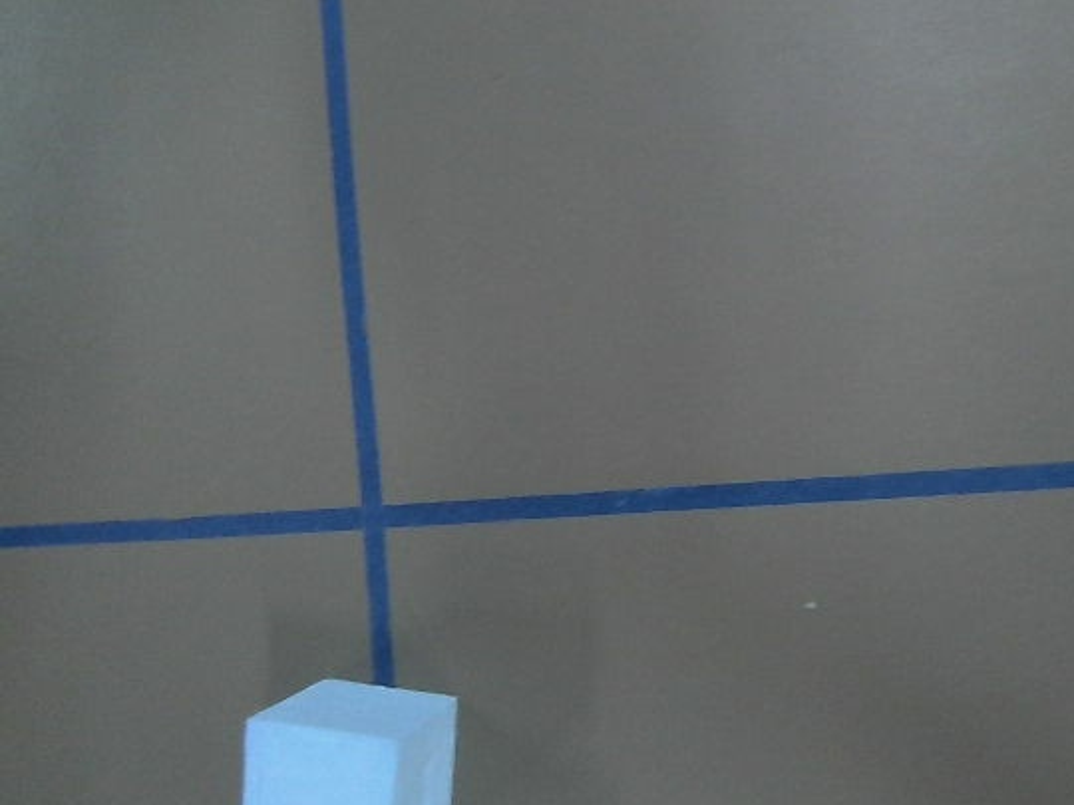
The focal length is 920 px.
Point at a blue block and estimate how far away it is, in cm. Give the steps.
Position in the image: (347, 760)
Edge pixels: (246, 781), (451, 794)
Size in pixels = √((451 − 246)² + (794 − 781)²) = 205 px
Physical size ≈ 7.6 cm
Depth = focal length × physical size / size in pixels = 920 × 7.6 / 205 = 34.1 cm
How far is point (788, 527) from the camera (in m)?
0.363
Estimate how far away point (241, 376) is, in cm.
40.7
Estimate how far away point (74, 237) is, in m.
0.425
